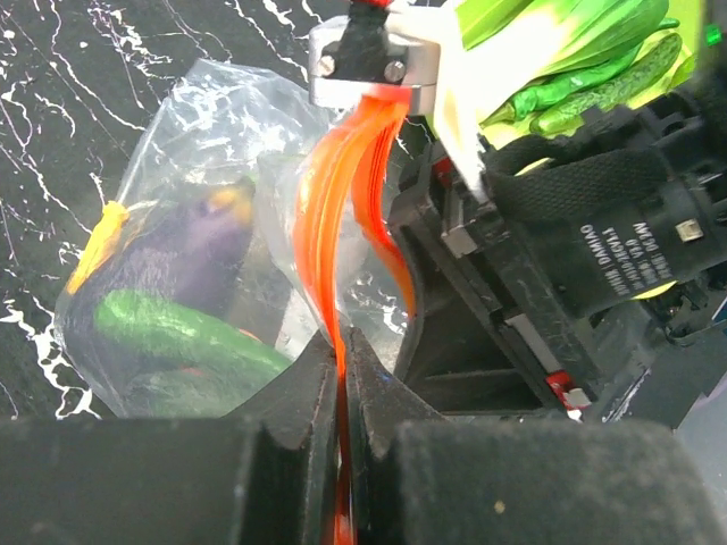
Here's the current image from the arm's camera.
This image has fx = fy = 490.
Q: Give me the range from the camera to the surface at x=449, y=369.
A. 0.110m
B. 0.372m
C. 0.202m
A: C
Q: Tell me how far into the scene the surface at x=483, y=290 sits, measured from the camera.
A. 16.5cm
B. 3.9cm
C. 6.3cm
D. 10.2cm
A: A
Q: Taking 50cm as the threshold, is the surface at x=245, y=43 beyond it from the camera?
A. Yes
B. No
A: B
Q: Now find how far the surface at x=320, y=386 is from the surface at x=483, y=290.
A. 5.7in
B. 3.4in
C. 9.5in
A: B
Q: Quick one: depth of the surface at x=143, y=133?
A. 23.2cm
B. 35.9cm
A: B
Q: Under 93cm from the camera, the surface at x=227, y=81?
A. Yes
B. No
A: A
